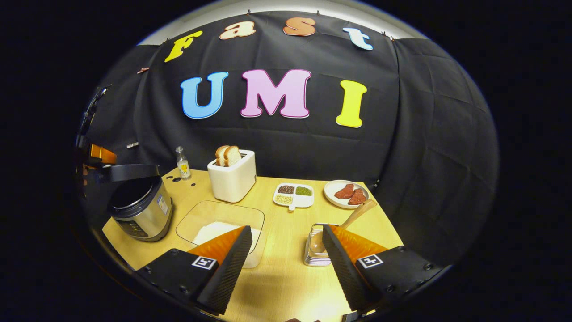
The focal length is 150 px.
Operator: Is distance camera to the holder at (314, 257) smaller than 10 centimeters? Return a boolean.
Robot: false
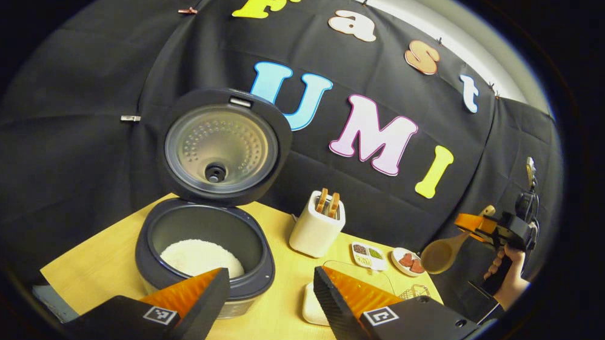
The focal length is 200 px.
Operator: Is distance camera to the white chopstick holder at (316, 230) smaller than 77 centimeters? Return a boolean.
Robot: true
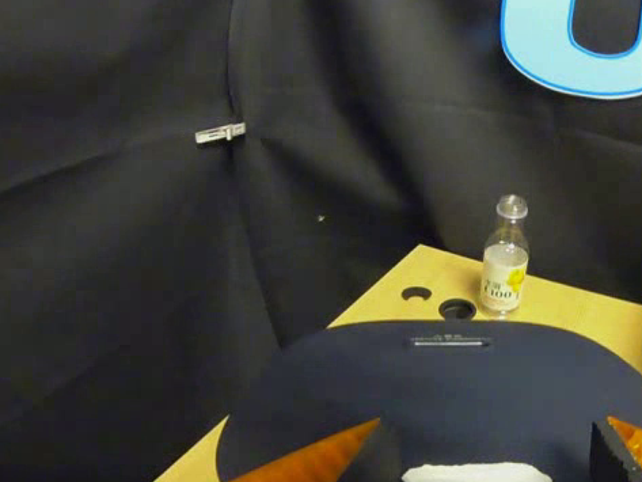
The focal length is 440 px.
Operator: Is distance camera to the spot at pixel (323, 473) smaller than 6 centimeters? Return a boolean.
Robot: false
